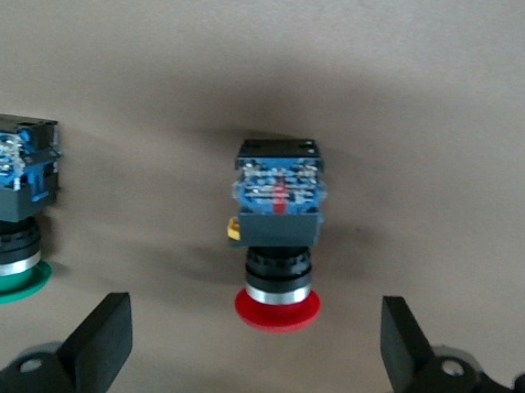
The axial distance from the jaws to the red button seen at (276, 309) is 1.9 centimeters.
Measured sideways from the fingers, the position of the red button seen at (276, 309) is 0.6 centimeters to the right.
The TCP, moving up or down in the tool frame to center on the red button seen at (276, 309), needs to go 1.1 centimeters down.
